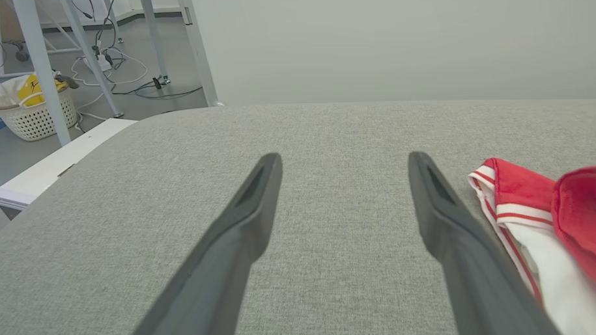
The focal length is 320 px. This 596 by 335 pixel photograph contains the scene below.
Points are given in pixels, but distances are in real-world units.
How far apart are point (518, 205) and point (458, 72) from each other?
18.72 inches

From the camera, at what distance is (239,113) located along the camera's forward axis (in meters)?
0.455

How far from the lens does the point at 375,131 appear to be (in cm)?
35.9

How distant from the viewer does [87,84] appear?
1677 millimetres

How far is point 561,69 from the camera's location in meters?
0.553

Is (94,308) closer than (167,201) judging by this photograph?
Yes

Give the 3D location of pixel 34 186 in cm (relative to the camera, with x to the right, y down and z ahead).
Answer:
(-55.7, 3.9, 71.8)

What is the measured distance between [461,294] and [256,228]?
0.049m

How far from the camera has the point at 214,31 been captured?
657 millimetres

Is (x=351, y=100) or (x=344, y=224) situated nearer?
(x=344, y=224)

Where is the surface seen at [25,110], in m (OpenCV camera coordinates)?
(-0.983, -0.209, 1.205)

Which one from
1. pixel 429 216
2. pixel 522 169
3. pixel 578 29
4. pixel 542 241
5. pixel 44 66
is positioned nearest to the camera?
pixel 429 216

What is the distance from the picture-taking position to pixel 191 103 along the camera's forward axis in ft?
4.526

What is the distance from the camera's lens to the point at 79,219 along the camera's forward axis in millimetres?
314

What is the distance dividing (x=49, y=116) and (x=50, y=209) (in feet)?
3.771

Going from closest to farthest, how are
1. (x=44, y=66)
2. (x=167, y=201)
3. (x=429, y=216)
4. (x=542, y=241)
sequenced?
(x=429, y=216)
(x=542, y=241)
(x=167, y=201)
(x=44, y=66)

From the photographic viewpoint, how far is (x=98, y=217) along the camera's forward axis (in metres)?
0.310

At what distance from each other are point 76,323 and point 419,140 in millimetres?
325

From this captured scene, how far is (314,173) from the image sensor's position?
0.310 m

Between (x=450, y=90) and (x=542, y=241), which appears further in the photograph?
(x=450, y=90)

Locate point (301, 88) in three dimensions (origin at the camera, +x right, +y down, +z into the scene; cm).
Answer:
(0.9, -17.7, 70.0)

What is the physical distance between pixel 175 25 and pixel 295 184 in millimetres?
2654

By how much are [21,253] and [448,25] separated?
0.672 meters
